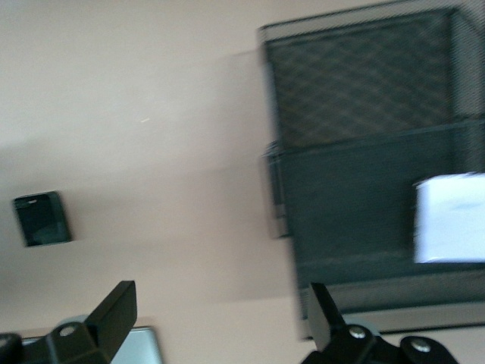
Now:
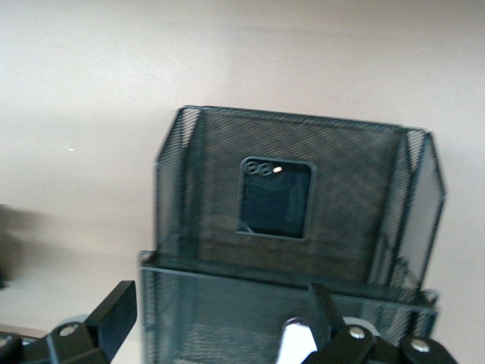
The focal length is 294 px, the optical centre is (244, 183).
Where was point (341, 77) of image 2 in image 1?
out of view
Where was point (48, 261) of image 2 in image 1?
[139, 240]
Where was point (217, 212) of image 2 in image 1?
[296, 140]
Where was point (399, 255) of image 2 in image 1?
out of view
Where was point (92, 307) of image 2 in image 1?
[191, 276]
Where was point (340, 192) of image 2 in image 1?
[408, 87]
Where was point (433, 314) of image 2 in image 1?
out of view
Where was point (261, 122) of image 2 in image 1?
[321, 41]
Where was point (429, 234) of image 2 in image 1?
out of view
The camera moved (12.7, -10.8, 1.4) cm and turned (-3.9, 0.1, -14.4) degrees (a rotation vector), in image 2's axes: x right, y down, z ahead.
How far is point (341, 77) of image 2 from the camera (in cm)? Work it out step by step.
Match in image 1: out of view, so can't triangulate
Estimated depth ≈ 33.7 cm
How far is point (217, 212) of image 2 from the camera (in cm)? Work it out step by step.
Match in image 1: (296, 140)
Lens distortion: small
Without the rotation = (296, 140) rotated by (3.9, -0.1, 14.4) degrees = (308, 134)
Disparity in x = 308 - 217 = 91 px
Pixels from centre = 308 - 244 = 64 px
Depth = (focal length · move right - pixels from centre · move ahead) / disparity = (294 · 12.7 - 64 · 1.4) / 91 = (3733.8 - 89.6) / 91 = 3644.2 / 91 = 40.0 cm
